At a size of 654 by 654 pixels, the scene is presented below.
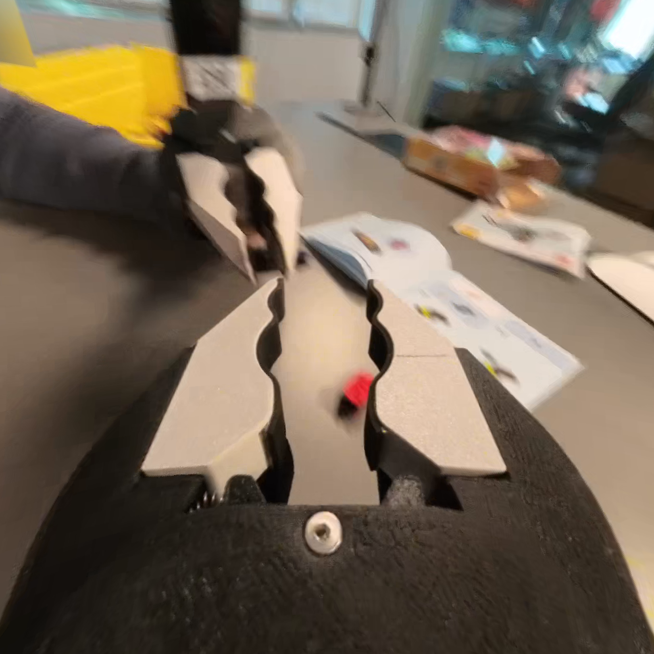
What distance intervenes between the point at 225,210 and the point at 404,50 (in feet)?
11.916

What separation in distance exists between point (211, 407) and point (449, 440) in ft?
0.178

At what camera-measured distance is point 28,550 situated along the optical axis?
0.145 metres

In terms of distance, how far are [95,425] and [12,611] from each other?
16.2 cm

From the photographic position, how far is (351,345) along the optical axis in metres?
0.243

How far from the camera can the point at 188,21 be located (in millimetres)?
175

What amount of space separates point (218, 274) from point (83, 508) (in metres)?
0.244

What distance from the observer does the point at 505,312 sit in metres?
0.285

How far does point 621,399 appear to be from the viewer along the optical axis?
0.768 feet

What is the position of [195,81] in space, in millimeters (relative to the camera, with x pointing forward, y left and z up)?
(213, 91, 171)

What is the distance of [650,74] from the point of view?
8.559 ft

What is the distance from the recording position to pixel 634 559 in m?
0.168

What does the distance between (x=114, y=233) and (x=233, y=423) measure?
32.2 centimetres

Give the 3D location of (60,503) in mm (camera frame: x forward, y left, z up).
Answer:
(60, 49, -32)

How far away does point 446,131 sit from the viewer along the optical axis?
0.507 meters

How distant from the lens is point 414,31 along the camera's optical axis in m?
2.633

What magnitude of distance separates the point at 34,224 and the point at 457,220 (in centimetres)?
46.1

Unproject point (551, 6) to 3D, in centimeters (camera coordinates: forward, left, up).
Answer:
(302.1, -224.1, 321.1)
